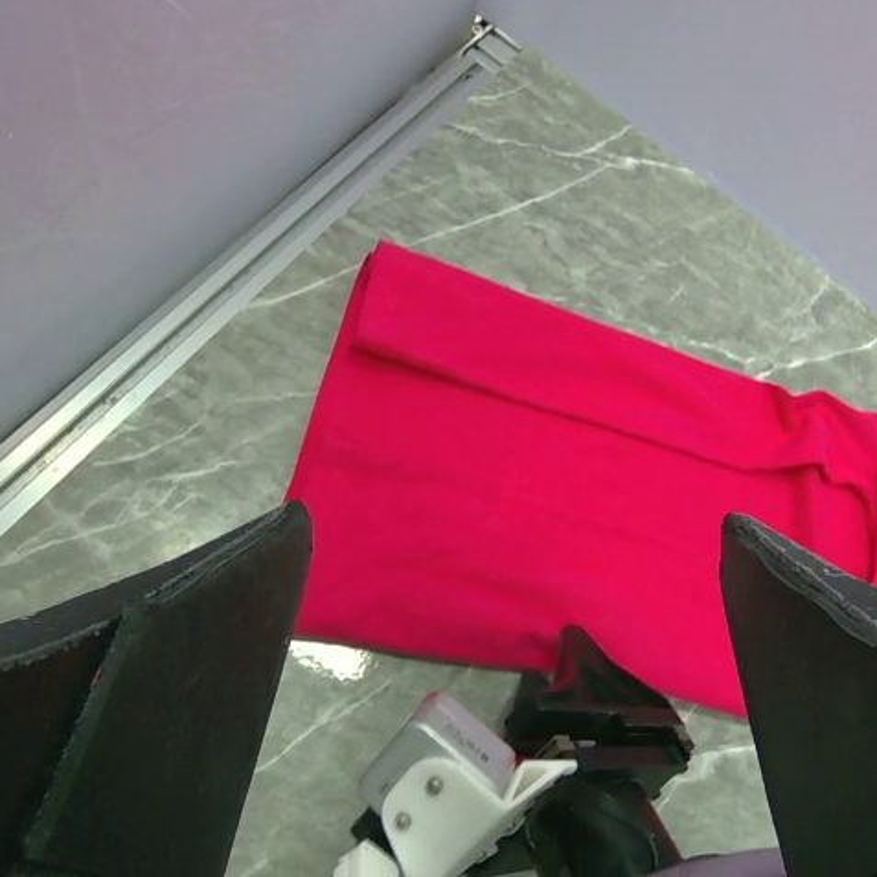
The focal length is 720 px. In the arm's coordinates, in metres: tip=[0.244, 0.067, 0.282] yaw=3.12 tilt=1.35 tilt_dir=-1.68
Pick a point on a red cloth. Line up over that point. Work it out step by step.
Red cloth: at (521, 471)
Spot straight below the gripper: (336, 683)
Gap right in the image ≈ 0.096 m
Gap up in the image ≈ 0.135 m
Image right, in the arm's axes = (cos(yaw), sin(yaw)) = (cos(3.12), sin(3.12)) = (-1.000, 0.022)
Image up, in the arm's axes = (-sin(yaw), cos(yaw)) = (-0.022, -1.000)
Move = gap right × image right + gap up × image up = 0.096 × (-1.000, 0.022) + 0.135 × (-0.022, -1.000) = (-0.099, -0.133) m
Target = tip + move = (0.244, 0.067) + (-0.099, -0.133) = (0.145, -0.066) m
Length of the move = √((-0.099)² + (-0.133)²) = 0.166 m
Lined up before the move (within 0.02 m)? 0.166 ≥ 0.02, so no
